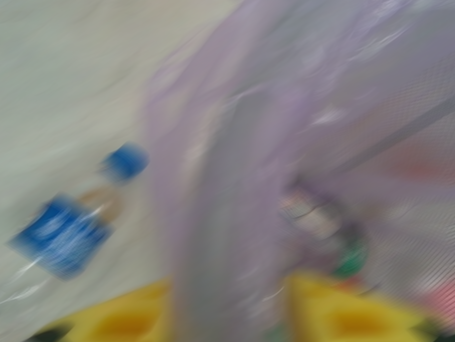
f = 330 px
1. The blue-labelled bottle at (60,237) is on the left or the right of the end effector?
Left
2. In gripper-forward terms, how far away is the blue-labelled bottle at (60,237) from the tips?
5.2 in
